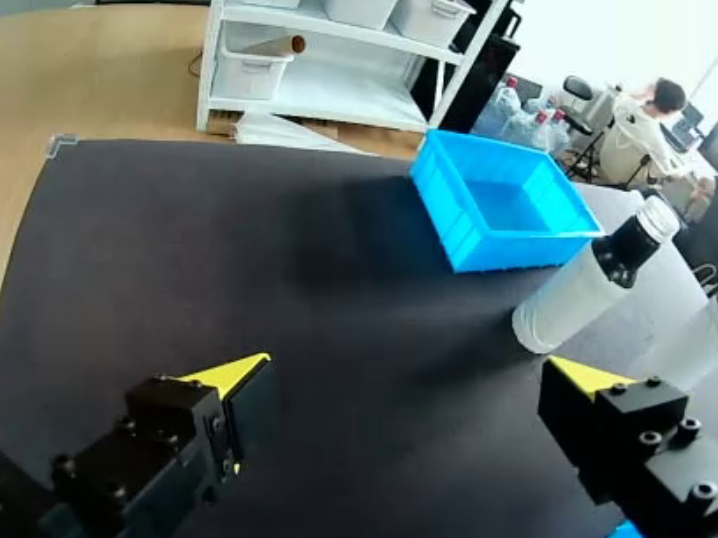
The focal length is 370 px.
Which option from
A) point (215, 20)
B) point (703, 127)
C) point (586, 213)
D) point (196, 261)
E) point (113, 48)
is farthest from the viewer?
point (703, 127)

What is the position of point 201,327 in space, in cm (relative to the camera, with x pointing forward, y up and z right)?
(27.4, -4.9, -12.5)

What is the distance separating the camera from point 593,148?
1891mm

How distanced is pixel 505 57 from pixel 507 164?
1415mm

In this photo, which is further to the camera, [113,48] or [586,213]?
[113,48]

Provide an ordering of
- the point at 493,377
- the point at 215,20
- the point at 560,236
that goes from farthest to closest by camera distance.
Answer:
the point at 215,20, the point at 560,236, the point at 493,377

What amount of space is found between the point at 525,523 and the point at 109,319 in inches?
14.87

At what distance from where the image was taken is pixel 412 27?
1246 mm

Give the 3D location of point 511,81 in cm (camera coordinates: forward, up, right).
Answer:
(186.5, 110.8, 89.1)

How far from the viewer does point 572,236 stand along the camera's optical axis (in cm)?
38.9

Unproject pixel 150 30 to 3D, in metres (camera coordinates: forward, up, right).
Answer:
(1.818, 1.513, -1.476)

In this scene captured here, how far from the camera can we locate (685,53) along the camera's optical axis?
5.452 feet

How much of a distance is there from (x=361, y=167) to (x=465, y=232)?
160 mm

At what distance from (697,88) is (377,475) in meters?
3.534

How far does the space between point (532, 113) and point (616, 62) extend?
975mm

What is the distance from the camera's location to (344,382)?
0.944 ft

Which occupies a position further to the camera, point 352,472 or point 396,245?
point 396,245

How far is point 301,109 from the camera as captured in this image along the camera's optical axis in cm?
148.8

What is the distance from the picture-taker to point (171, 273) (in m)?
0.290

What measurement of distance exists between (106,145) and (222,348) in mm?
277

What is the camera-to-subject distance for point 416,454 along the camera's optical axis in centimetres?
26.6

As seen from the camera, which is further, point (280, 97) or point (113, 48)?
point (113, 48)

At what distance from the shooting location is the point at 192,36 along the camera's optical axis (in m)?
1.892
